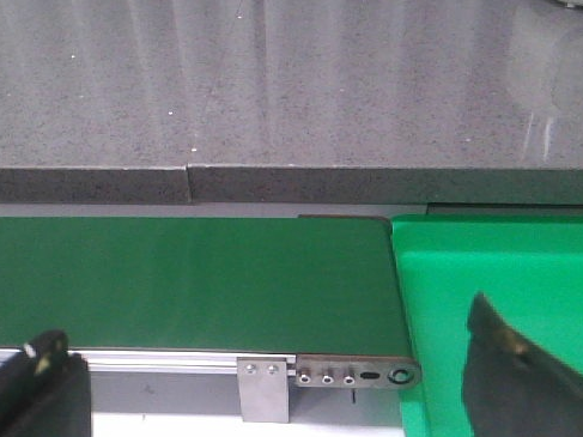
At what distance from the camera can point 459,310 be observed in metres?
0.52

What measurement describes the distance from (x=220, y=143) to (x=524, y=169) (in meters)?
0.28

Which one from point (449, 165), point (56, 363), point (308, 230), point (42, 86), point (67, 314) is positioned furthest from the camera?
point (42, 86)

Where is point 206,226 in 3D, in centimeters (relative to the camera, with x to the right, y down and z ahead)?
(-7.2, 0.7, 49.8)

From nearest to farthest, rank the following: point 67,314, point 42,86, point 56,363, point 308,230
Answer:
1. point 56,363
2. point 67,314
3. point 308,230
4. point 42,86

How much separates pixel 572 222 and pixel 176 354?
385 millimetres

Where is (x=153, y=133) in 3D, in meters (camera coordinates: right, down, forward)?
(-0.139, -0.086, 0.585)

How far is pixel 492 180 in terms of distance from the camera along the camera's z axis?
0.53 metres

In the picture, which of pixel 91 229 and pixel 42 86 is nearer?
pixel 91 229

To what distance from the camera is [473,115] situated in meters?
0.61

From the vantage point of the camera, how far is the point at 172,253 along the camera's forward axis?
472mm

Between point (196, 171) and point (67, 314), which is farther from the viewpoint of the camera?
point (196, 171)

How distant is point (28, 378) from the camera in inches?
3.60

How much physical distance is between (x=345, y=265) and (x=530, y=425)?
14.48 inches

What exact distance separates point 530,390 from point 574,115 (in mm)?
584

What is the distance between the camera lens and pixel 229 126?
0.60 m

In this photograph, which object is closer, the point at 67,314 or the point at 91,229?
the point at 67,314

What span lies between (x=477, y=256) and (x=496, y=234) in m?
0.03

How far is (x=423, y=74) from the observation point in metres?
0.70

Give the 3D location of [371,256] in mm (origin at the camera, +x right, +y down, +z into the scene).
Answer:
(63, 30, 470)

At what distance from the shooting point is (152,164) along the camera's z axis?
536 mm

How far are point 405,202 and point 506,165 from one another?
0.302ft

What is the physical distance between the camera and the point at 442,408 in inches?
17.42
